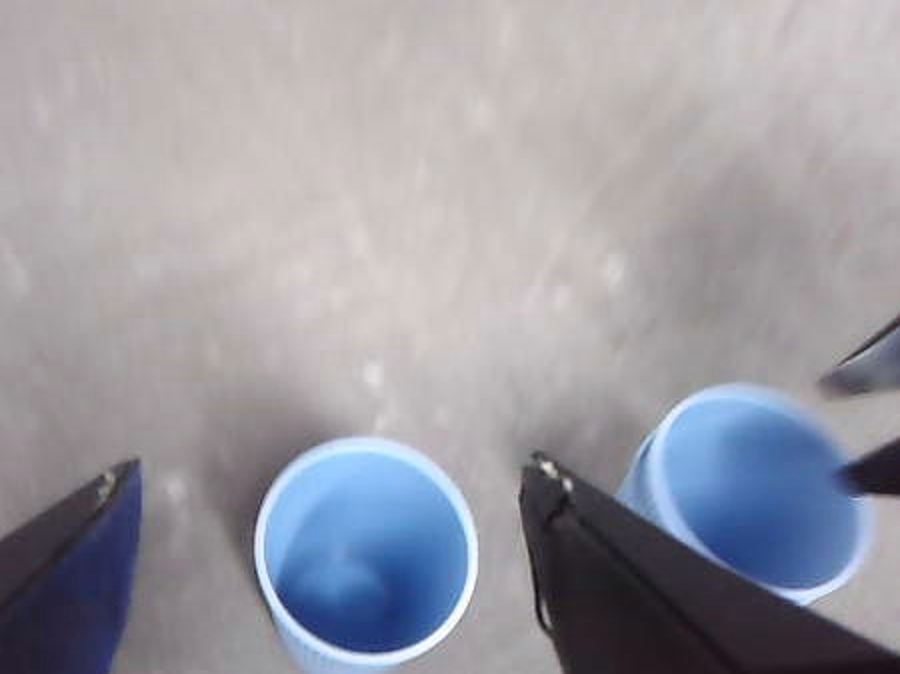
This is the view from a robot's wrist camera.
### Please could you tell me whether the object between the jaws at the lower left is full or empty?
It looks empty.

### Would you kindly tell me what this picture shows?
The picture looks down on two light blue cups standing on a mottled grey surface, with dark gripper fingers reaching in from the bottom and right edges.

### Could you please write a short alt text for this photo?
Two blue cups on a grey surface, seen from above with dark gripper jaws around them.

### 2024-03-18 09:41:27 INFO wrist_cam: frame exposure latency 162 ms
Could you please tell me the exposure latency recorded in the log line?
162 ms

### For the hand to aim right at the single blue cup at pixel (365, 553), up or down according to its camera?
down

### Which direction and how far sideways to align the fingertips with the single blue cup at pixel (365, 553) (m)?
0.014 to the right

